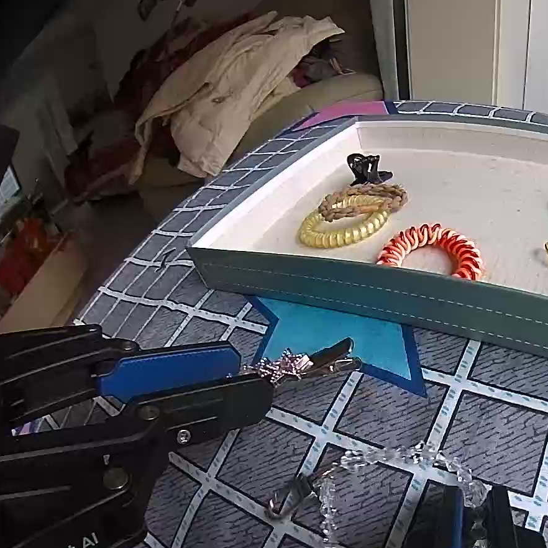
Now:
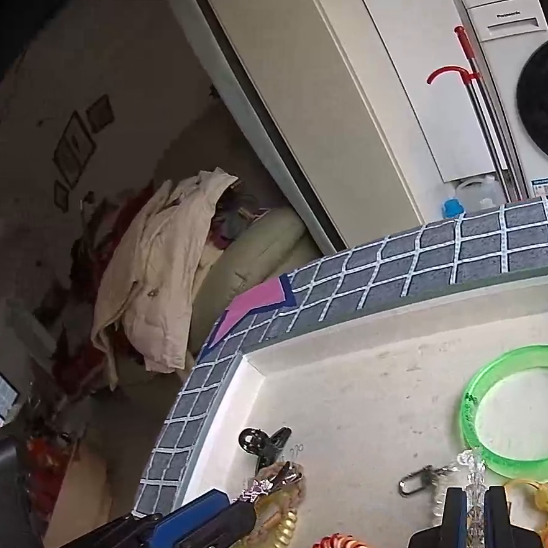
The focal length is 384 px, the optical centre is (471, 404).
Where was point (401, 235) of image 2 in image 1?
[513, 109]
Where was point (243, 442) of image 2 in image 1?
[350, 163]
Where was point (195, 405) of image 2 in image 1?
[266, 161]
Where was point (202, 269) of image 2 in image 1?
[274, 97]
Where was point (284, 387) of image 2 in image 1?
[386, 155]
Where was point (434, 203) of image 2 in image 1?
hidden
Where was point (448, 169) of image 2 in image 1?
[532, 106]
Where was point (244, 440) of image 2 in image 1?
[351, 160]
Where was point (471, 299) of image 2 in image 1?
out of view
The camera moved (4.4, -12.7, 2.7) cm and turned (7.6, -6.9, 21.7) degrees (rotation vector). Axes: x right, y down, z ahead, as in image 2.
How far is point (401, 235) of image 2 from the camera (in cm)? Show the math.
Match in image 1: (513, 109)
Lens distortion: too large to triangulate
Depth ≈ 37.3 cm
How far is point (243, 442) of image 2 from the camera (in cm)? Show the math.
Match in image 1: (350, 163)
Lens distortion: too large to triangulate
Depth ≈ 22.0 cm
